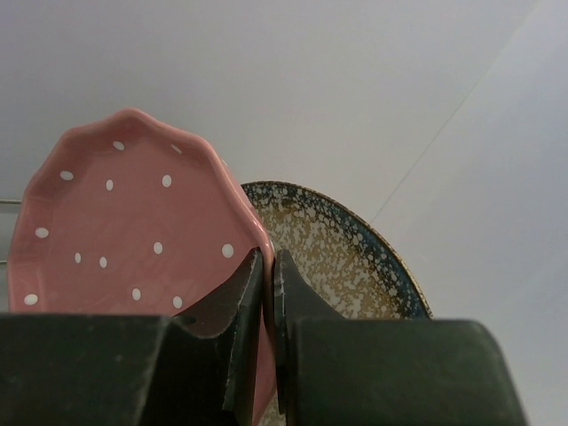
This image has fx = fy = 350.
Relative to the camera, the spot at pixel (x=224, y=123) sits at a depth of 13 in.
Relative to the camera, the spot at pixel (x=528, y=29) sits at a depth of 19 in.
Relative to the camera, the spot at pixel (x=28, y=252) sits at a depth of 9 in.
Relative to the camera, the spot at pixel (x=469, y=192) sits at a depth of 21 in.
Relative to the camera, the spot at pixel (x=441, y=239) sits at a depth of 22 in.
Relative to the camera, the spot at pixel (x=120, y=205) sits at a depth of 8 in.
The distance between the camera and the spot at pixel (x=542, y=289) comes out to 19 in.
